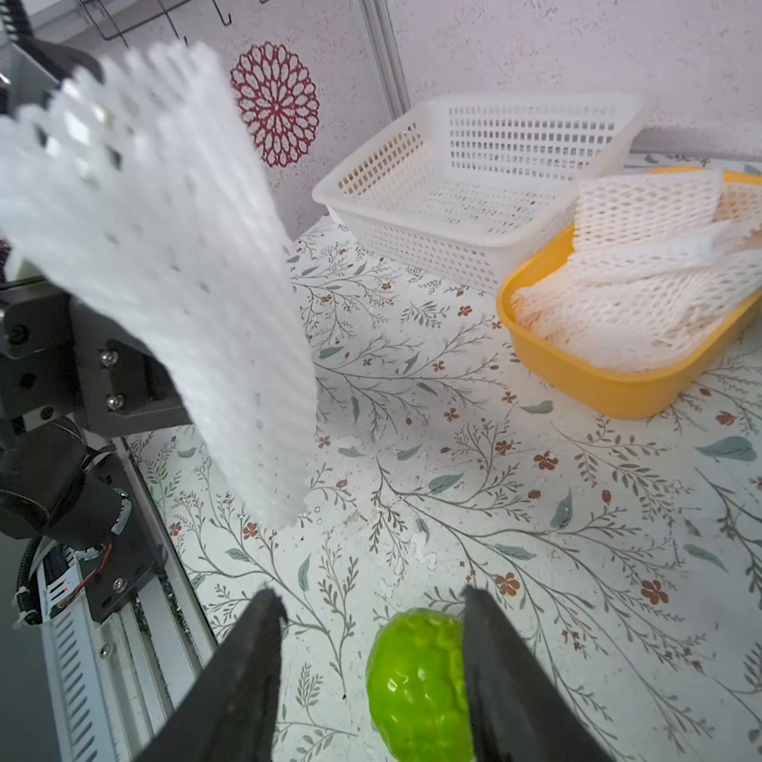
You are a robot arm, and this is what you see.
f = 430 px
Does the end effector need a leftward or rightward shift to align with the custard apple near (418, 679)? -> right
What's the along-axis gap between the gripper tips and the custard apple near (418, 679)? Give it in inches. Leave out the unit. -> 2.9
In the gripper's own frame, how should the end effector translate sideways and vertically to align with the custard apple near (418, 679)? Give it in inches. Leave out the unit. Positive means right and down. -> 0.9, 6.0
